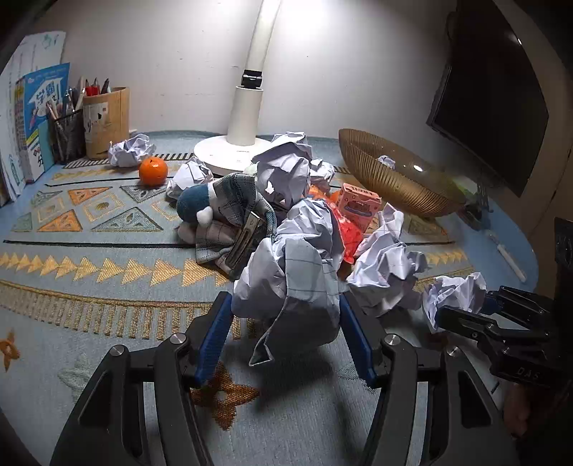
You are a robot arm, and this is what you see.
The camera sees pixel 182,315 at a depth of 135 mm.
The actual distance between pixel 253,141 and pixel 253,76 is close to 115 mm.
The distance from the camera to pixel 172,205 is 217 mm.
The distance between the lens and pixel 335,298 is 107 mm.
